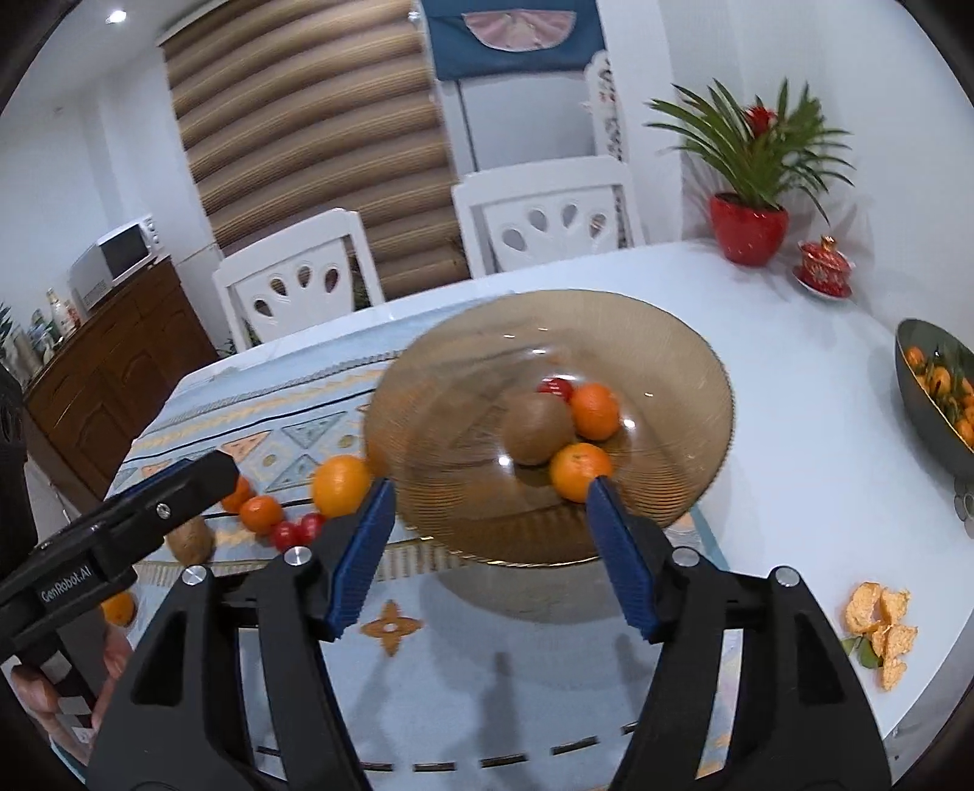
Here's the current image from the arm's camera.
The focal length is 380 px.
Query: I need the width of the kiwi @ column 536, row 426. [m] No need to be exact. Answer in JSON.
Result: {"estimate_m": 0.05}
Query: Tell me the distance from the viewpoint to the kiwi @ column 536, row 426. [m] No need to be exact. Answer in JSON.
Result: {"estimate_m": 0.27}
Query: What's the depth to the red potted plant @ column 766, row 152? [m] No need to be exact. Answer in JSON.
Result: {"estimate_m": 0.36}
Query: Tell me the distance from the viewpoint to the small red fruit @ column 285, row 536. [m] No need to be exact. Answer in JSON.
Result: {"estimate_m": 0.26}
